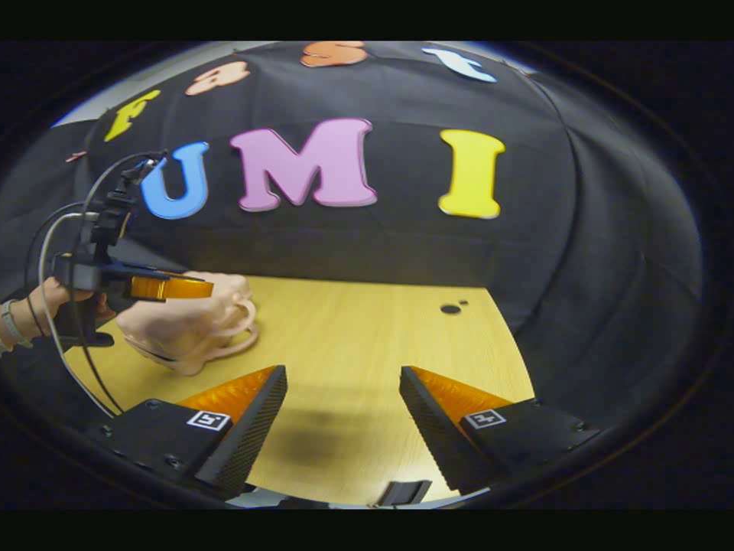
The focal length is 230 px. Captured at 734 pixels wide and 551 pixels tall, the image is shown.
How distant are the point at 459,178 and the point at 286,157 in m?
0.44

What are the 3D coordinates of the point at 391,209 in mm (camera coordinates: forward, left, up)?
(573, -68, 193)

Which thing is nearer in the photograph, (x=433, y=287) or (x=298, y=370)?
(x=298, y=370)

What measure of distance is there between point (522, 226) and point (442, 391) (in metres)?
0.66

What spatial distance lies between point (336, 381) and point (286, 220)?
19.08 inches

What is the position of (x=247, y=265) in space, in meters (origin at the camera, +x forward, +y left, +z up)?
(0.708, 0.400, 0.046)

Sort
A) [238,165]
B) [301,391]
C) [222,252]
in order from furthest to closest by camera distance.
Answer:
[222,252], [238,165], [301,391]

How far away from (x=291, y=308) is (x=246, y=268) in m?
0.29

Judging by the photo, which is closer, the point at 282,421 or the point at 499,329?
the point at 282,421

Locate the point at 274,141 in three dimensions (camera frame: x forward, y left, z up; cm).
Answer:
(45.7, 21.6, 40.4)

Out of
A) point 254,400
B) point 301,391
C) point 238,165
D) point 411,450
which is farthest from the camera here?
point 238,165

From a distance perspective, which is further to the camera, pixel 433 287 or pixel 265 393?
pixel 433 287

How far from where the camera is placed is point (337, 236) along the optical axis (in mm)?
629

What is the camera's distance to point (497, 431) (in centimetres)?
5.4

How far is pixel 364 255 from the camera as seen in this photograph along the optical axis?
0.66 meters

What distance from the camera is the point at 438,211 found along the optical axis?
1.850 ft

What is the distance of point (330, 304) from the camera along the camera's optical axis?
1.971ft

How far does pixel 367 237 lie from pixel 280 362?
42.0 centimetres

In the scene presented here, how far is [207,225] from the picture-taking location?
1.987 ft

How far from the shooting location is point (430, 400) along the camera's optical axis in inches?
3.86

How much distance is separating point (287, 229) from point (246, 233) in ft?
0.47

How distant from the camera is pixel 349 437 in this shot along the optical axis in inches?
9.89

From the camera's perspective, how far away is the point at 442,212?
56.3 centimetres
